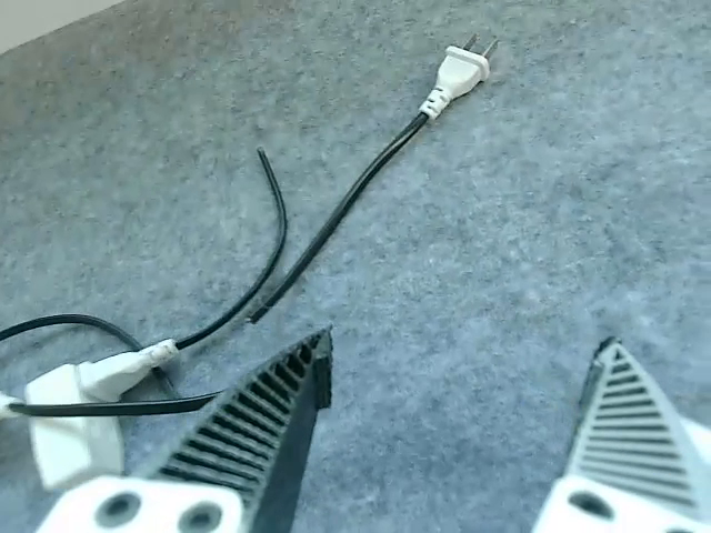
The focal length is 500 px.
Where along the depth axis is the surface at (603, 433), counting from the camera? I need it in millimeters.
about 89mm
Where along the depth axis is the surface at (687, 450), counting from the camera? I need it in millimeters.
about 82mm
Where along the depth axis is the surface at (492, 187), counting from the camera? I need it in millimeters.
about 227mm
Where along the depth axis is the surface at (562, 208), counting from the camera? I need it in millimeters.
about 215mm
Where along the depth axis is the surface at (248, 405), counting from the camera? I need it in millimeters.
about 102mm
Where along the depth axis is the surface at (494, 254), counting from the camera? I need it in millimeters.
about 215mm
